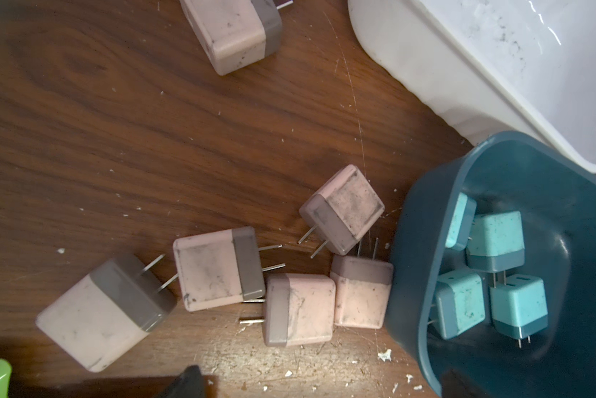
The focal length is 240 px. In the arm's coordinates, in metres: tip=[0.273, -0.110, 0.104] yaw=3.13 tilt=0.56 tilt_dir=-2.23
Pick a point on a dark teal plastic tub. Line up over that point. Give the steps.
Dark teal plastic tub: at (592, 237)
Where the gripper would land: (285, 312)
Offset right in the picture ≈ 0.287 m
Offset up in the picture ≈ 0.037 m
Picture right, in the arm's axes = (cos(yaw), sin(yaw)) = (cos(3.13), sin(3.13)) = (-1.000, 0.012)
Picture up, in the arm's axes = (-sin(yaw), cos(yaw)) = (-0.012, -1.000)
Move = offset right * picture right + offset up * picture up = 0.287 * (-1.000, 0.012) + 0.037 * (-0.012, -1.000) = (-0.287, -0.034) m
Target = tip + move = (0.273, -0.110) + (-0.287, -0.034) = (-0.014, -0.144) m
Distance to move = sqrt((-0.287)^2 + (-0.034)^2) = 0.289 m
Lined up already (within 0.02 m)? 0.289 >= 0.02, so no
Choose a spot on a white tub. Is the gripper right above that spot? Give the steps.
White tub: at (542, 68)
Where the gripper would land: (285, 312)
Offset right in the picture ≈ 0.254 m
Offset up in the picture ≈ 0.190 m
Picture right, in the arm's axes = (cos(yaw), sin(yaw)) = (cos(3.13), sin(3.13)) = (-1.000, 0.012)
Picture up, in the arm's axes = (-sin(yaw), cos(yaw)) = (-0.012, -1.000)
Move = offset right * picture right + offset up * picture up = 0.254 * (-1.000, 0.012) + 0.190 * (-0.012, -1.000) = (-0.256, -0.187) m
Target = tip + move = (0.273, -0.110) + (-0.256, -0.187) = (0.017, -0.297) m
Distance to move = sqrt((-0.256)^2 + (-0.187)^2) = 0.317 m
Lined up (within 0.02 m)? 0.317 >= 0.02, so no
